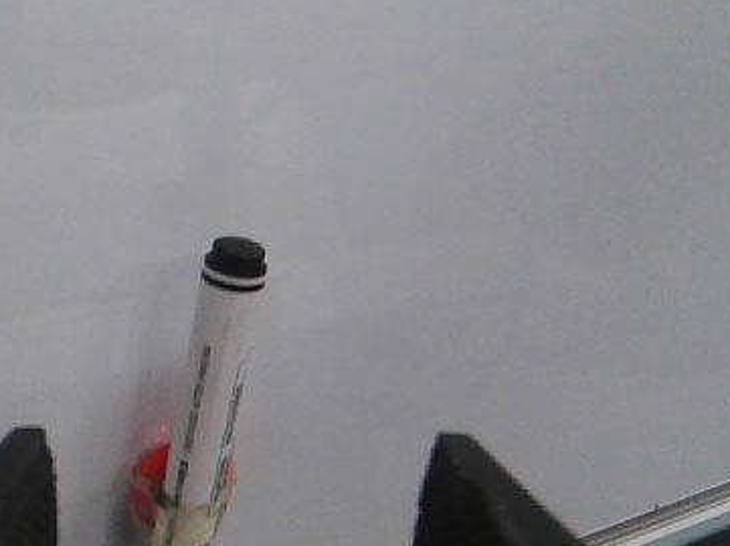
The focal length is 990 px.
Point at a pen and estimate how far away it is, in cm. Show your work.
Position in the image: (231, 286)
Edge pixels: (167, 464), (227, 475)
Apparent size = √((227 - 167)² + (475 - 464)²) = 61 px
Actual size ≈ 1.5 cm
Depth = focal length · actual size / apparent size = 990 · 1.5 / 61 = 24.3 cm
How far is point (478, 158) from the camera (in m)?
0.28
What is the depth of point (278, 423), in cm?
28.1
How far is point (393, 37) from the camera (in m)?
0.25
